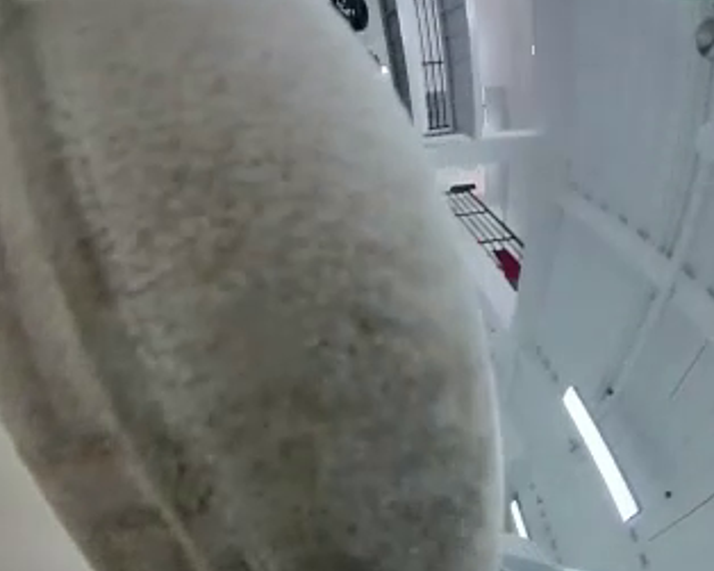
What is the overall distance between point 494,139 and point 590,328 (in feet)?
6.326

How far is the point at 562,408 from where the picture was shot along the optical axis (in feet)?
11.457

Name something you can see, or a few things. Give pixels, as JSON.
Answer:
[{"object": "case", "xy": [221, 319]}]

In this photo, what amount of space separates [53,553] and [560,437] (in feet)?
15.166

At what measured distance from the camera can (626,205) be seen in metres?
2.375

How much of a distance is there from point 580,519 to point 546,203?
349.0cm

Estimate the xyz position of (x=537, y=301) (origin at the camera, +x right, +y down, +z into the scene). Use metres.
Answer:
(2.161, 0.106, 3.940)

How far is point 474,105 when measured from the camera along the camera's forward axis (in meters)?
2.388

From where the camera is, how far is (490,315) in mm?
5833

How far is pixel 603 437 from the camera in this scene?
215.5 centimetres

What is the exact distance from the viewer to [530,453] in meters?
4.224

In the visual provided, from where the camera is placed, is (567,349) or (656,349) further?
(567,349)

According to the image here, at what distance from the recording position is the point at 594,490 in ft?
9.007

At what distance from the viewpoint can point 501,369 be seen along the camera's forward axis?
5510 mm

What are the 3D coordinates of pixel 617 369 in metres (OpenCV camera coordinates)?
(2.300, 0.599, 2.575)

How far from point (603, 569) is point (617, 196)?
141.77 inches
